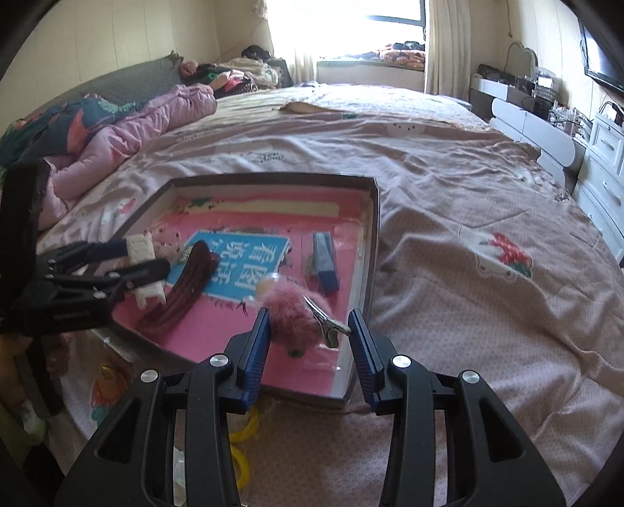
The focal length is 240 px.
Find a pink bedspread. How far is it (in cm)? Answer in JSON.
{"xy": [468, 218], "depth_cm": 23.2}
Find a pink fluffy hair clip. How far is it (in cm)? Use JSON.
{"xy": [291, 312], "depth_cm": 11.2}
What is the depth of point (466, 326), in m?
0.151
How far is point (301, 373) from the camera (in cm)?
15.0
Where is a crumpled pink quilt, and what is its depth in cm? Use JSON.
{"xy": [129, 133], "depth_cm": 64.6}
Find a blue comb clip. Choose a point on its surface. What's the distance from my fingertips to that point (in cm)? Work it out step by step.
Where the fingertips would meet: pixel (311, 322), depth ≈ 12.9 cm
Blue comb clip: pixel (326, 261), depth ≈ 17.6 cm
Ahead = object depth - fingertip depth = 17.6 - 12.9 = 4.7 cm
Right of the fingertips ≈ 1.1 cm
Down from the fingertips ≈ -3.2 cm
Total distance = sqrt(ahead^2 + right^2 + down^2) = sqrt(4.7^2 + 1.1^2 + (-3.2)^2) = 5.8 cm
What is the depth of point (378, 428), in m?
0.112
